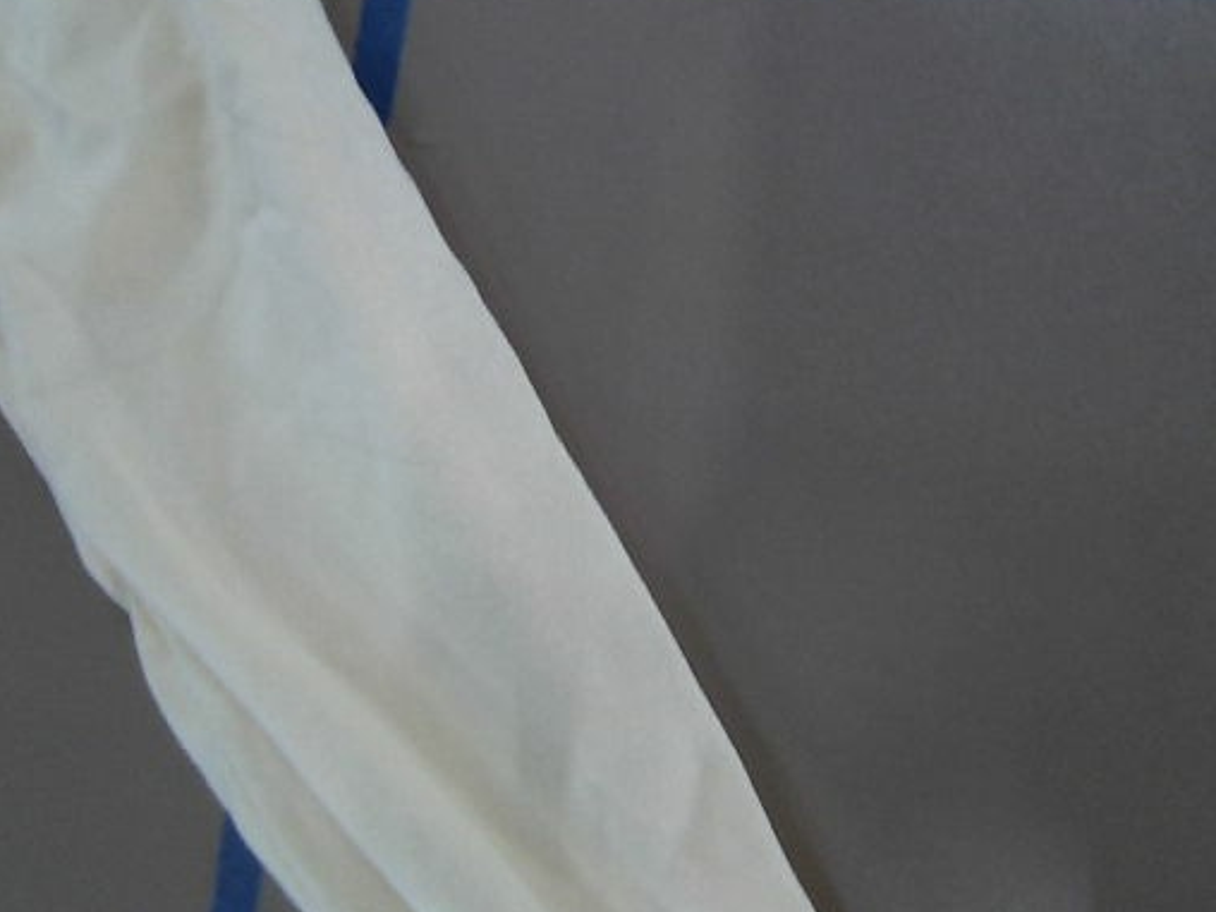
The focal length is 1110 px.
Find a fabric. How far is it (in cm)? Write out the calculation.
Location: (415, 666)
Opposite edges: (133, 617), (531, 394)
Size in pixels = √((531 − 133)² + (617 − 394)²) = 456 px
True size ≈ 8.6 cm
Distance = focal length × true size / size in pixels = 1110 × 8.6 / 456 = 20.9 cm
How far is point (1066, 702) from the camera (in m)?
0.171
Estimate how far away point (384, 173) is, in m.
0.199
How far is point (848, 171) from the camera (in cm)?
18.4
